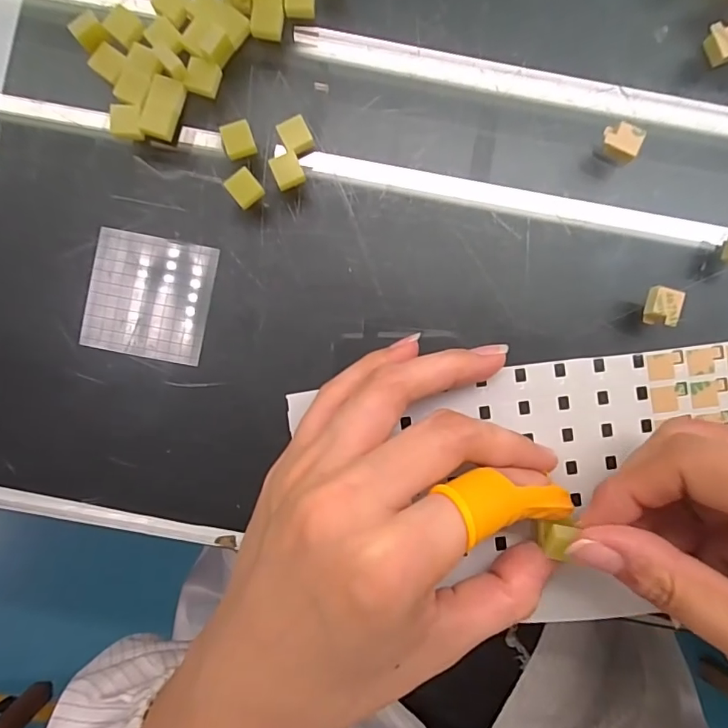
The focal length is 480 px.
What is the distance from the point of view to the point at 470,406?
17.4 cm

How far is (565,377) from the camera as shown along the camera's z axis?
0.17m

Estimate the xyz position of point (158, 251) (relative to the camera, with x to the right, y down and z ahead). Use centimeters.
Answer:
(-99.8, -54.9, 235.4)

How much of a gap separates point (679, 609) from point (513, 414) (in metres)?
0.07

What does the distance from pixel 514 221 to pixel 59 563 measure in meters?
1.54

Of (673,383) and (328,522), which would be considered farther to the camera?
(673,383)

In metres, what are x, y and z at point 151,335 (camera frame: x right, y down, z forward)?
(-1.040, -0.139, 2.377)

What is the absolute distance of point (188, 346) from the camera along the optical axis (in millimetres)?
2408

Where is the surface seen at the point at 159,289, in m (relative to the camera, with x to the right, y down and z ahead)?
(-1.002, -0.367, 2.376)

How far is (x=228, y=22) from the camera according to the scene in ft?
0.55

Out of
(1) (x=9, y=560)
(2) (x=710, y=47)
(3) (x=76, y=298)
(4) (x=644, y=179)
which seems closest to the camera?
(2) (x=710, y=47)

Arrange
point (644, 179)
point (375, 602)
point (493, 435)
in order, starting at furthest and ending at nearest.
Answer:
point (644, 179), point (493, 435), point (375, 602)

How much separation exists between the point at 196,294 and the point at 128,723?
2.36 metres

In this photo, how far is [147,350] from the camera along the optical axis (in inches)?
93.60

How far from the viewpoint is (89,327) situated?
2.35 m

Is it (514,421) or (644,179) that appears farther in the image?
(644,179)

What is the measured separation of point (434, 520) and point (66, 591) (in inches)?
68.00

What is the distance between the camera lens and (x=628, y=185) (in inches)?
30.76

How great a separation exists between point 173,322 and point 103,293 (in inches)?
13.43

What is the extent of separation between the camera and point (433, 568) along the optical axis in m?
0.12

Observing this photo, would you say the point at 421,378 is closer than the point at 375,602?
No

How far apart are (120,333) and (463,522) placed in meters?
2.53

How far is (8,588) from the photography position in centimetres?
131.5
